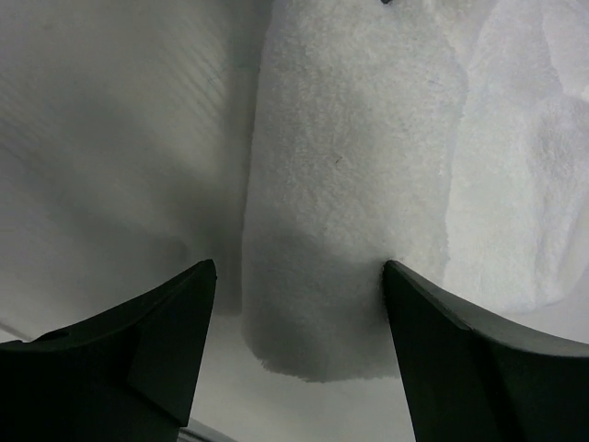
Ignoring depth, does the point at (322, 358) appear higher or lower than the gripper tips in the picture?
In the picture, the point at (322, 358) appears lower than the gripper tips.

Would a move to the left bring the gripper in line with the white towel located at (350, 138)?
No.

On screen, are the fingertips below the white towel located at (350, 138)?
Yes.

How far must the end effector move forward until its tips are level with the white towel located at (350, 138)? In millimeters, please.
Ignoring sideways offset, the white towel located at (350, 138) is ahead of the fingertips along the gripper's axis by 37 millimeters.

